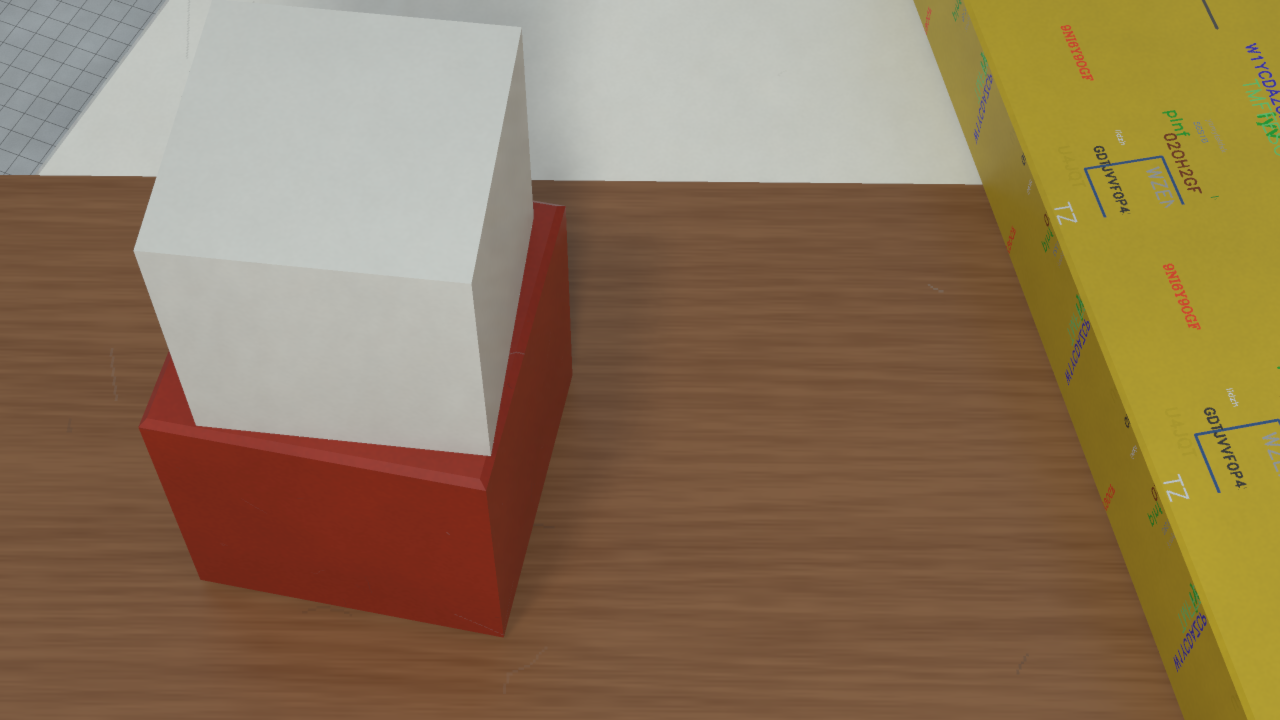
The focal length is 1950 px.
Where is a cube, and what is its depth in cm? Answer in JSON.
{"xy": [344, 225], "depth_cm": 25.0}
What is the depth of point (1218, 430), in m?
0.316
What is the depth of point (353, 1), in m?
0.400
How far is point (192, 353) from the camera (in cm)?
26.7
